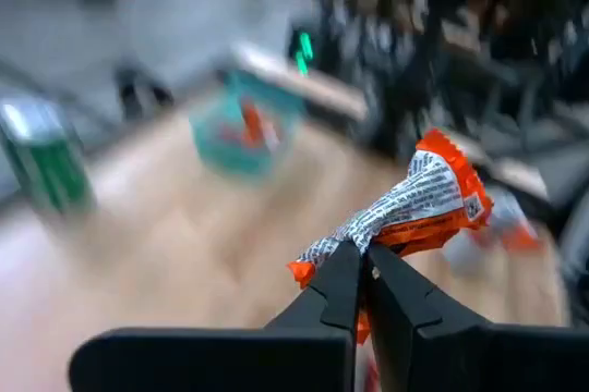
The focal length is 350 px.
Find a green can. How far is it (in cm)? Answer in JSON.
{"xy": [36, 132], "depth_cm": 34.5}
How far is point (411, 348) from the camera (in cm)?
6.2
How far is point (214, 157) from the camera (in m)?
0.548
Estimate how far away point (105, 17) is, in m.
2.607
